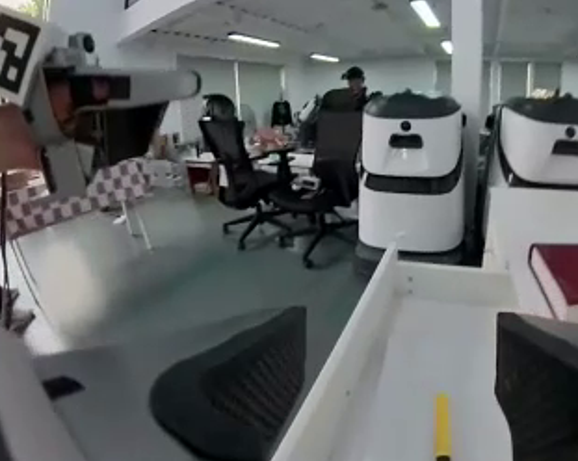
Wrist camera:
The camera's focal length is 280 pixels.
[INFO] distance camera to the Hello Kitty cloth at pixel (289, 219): Not in frame
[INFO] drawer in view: True
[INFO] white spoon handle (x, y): Not found
